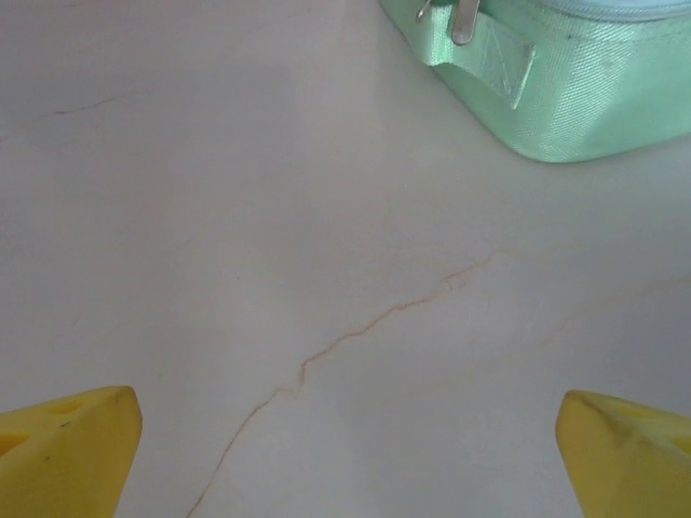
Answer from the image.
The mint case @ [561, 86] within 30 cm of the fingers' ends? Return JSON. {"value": true}
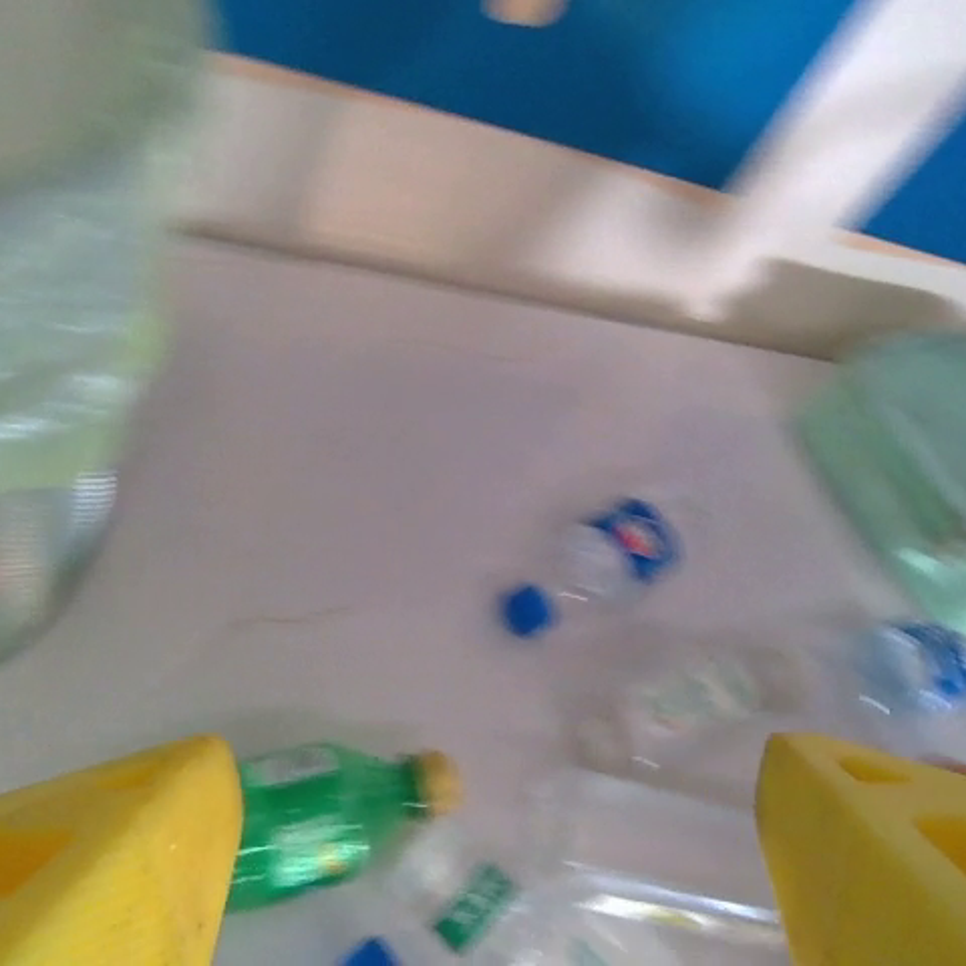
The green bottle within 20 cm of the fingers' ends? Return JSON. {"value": false}
